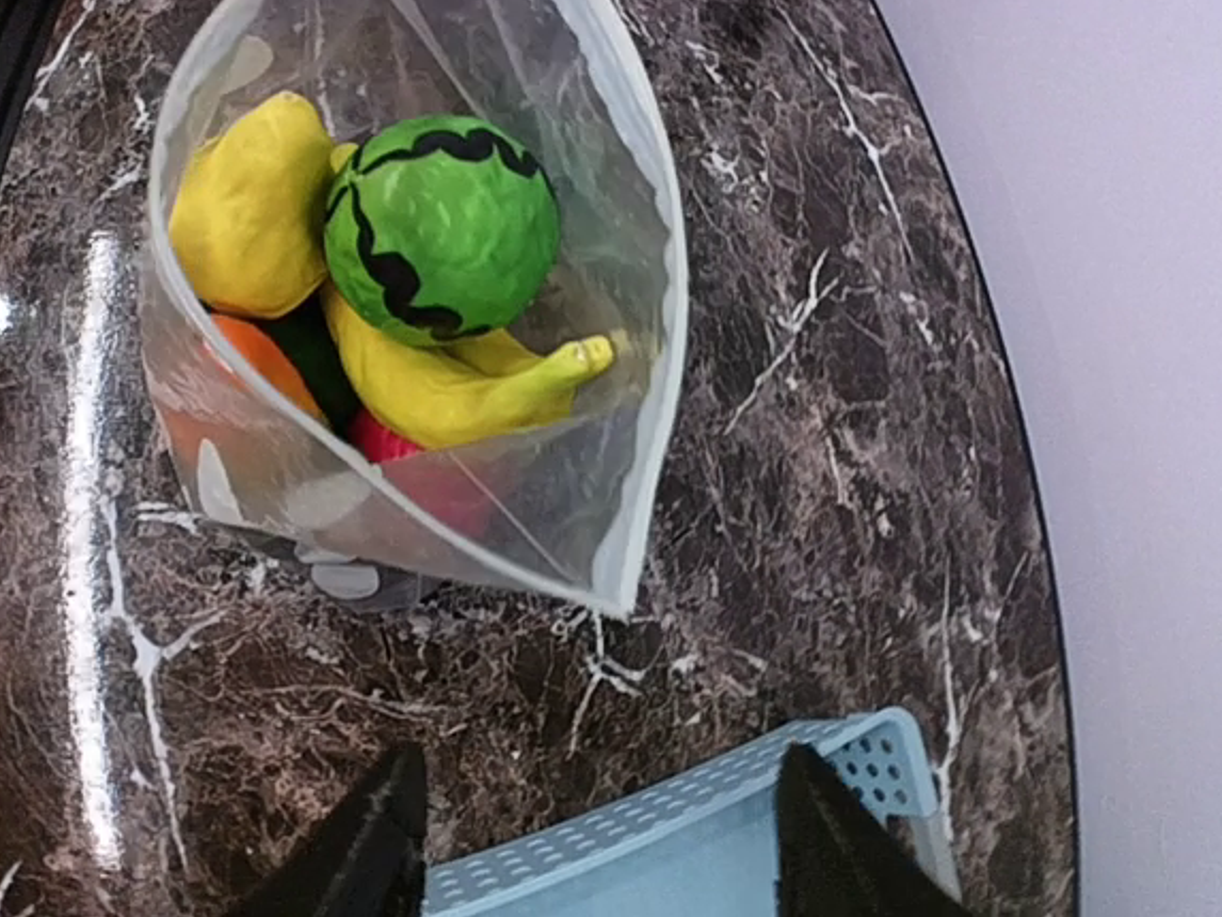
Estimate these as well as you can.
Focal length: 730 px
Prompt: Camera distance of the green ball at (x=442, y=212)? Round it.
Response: Around 21 centimetres.

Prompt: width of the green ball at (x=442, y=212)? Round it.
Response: Around 7 centimetres.

